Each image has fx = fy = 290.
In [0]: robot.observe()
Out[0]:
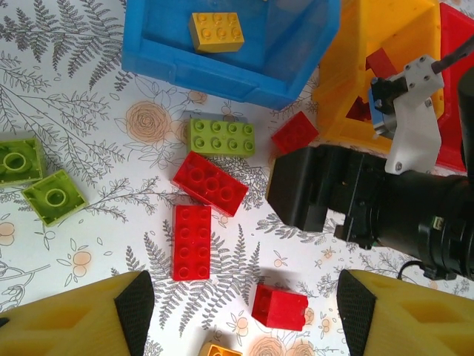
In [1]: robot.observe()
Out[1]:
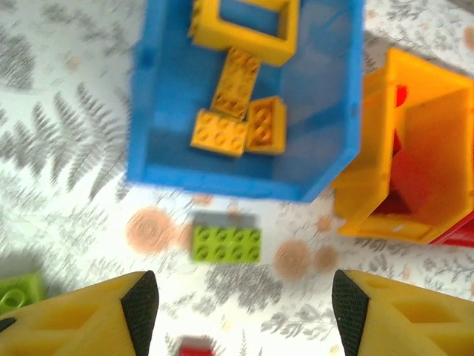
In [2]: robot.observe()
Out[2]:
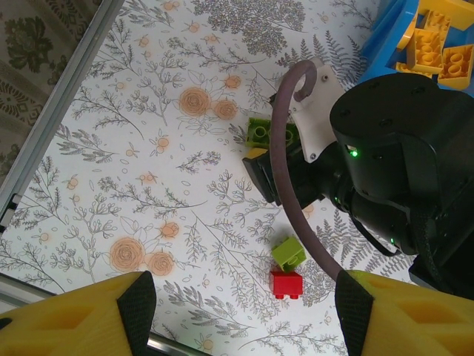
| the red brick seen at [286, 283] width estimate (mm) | 23 |
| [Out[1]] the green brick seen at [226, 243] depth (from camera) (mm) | 260 |
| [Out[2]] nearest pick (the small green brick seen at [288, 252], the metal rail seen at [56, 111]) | small green brick |
